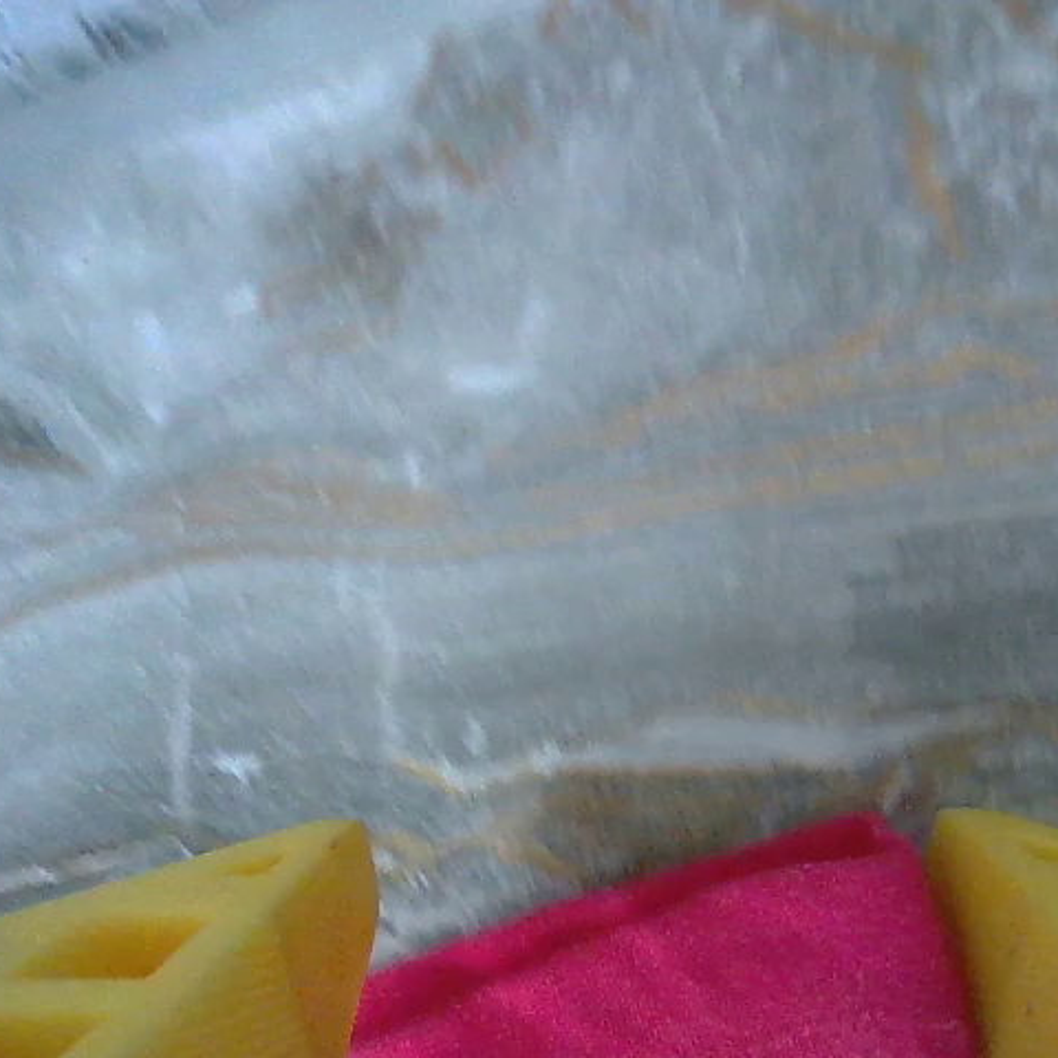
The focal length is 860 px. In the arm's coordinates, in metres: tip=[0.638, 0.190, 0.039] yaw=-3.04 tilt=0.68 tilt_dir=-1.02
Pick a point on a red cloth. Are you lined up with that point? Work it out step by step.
Red cloth: at (799, 946)
Spot straight below the gripper: (688, 832)
Error right in the image: about 0.014 m
Error up in the image: about -0.009 m
Image right, in the arm's axes = (cos(yaw), sin(yaw)) = (cos(-3.04), sin(-3.04)) = (-0.995, -0.101)
Image up, in the arm's axes = (-sin(yaw), cos(yaw)) = (0.101, -0.995)
Move = error right * image right + error up * image up = 0.014 * (-0.995, -0.101) + (-0.009) * (0.101, -0.995) = (-0.015, 0.008) m
New position = tip + move = (0.638, 0.190) + (-0.015, 0.008) = (0.623, 0.198) m
Length of the move = sqrt((-0.015)^2 + 0.008^2) = 0.017 m
Lined up (within 0.02 m)? 0.017 < 0.02, so yes
